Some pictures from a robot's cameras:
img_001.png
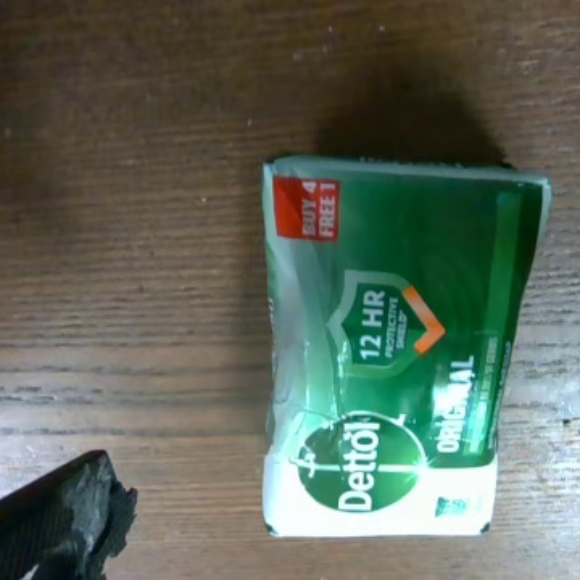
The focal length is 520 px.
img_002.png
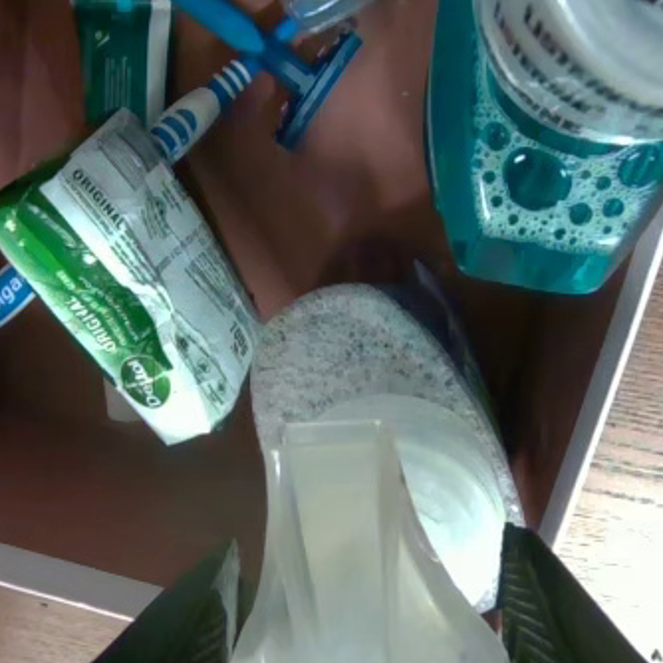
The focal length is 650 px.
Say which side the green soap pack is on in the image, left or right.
left
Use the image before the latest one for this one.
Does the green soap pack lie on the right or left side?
right
